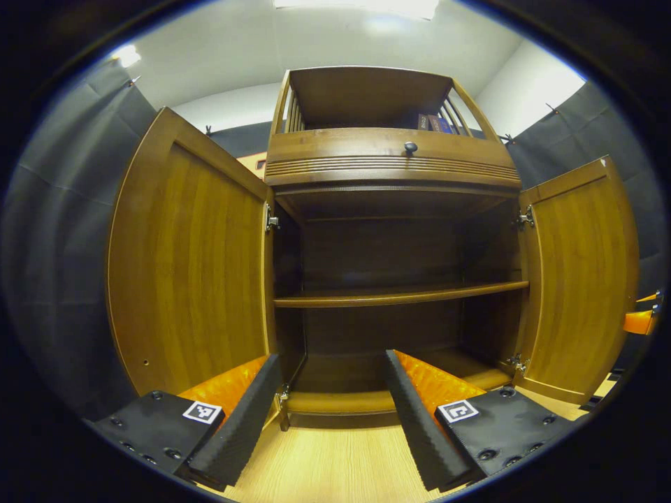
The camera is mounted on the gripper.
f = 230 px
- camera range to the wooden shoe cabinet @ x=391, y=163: 38.3 cm
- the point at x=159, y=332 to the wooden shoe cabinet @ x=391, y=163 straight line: 44.1 cm
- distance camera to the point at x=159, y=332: 12.7 cm
